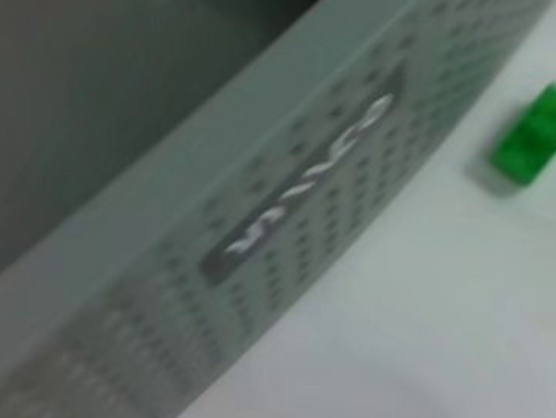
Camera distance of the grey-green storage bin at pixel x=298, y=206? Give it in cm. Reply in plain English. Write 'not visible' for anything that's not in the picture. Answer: The grey-green storage bin at pixel x=298, y=206 is at a depth of 19.7cm.
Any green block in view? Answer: yes
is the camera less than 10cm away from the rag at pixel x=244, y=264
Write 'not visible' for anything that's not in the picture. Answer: not visible
